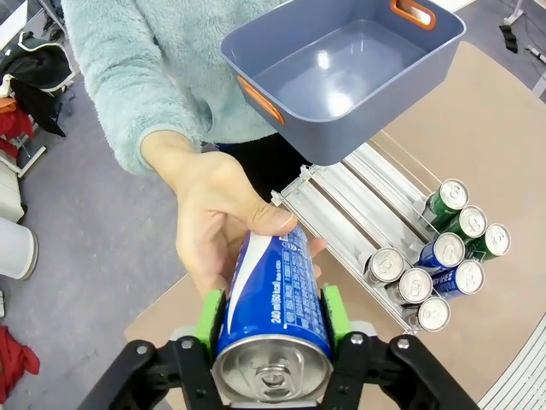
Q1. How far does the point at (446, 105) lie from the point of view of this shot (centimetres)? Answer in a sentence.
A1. In this image, the depth of the point at (446, 105) is roughly 63 centimeters.

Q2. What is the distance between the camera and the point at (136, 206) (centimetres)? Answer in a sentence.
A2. From the viewpoint of this photo, the point at (136, 206) is 172 centimeters away.

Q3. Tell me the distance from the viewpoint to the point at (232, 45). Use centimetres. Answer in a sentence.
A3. Looking through the camera, the point at (232, 45) is about 35 centimeters away.

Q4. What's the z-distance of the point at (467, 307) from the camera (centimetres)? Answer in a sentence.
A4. The point at (467, 307) sits 49 centimeters from the camera.

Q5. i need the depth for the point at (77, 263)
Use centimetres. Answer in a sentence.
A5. The point at (77, 263) lies at roughly 165 centimeters from the camera.

